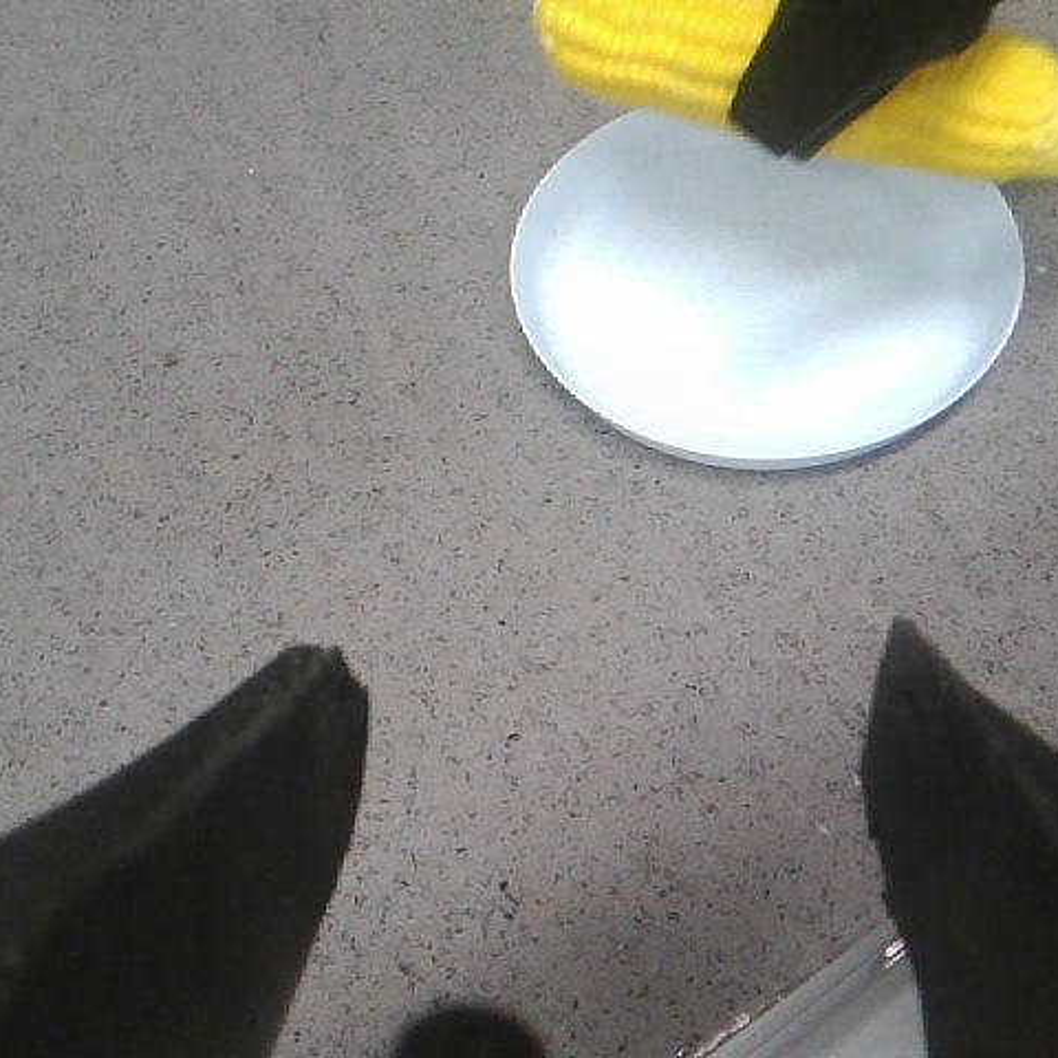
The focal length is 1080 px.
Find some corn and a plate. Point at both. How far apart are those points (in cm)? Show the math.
Corn: pixel (997, 111), depth ≈ 29.3 cm
Plate: pixel (757, 309), depth ≈ 39.7 cm
Difference across the image ≈ 6.2 cm
Depth difference = 39.7 - 29.3 = 10.4 cm
Distance = √(difference across the image² + depth difference²) = √(6.2² + 10.4²) = 12.1 cm
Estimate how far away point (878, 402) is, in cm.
37.0
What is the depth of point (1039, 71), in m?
0.295
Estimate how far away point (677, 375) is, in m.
0.382
